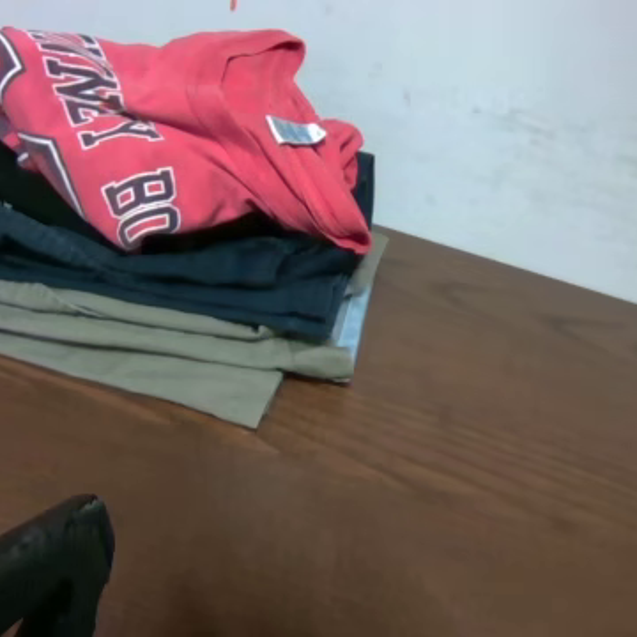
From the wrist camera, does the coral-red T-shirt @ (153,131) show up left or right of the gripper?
left
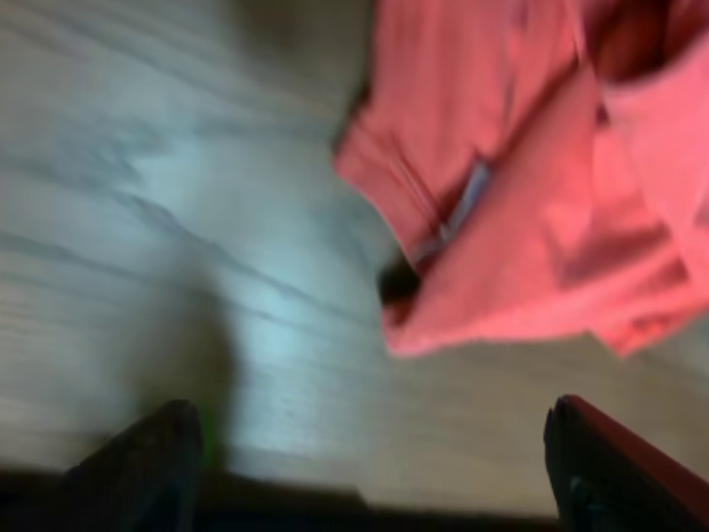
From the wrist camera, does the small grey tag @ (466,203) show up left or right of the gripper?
right
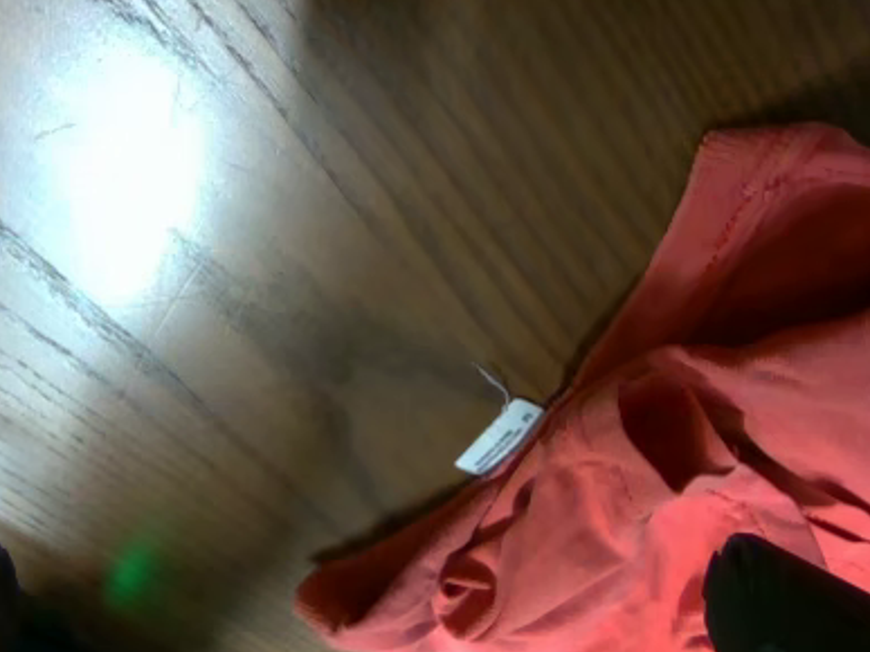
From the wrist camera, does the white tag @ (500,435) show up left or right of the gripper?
right
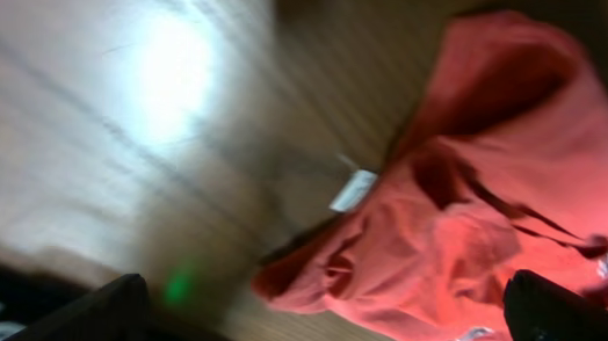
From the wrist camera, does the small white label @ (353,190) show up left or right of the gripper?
right
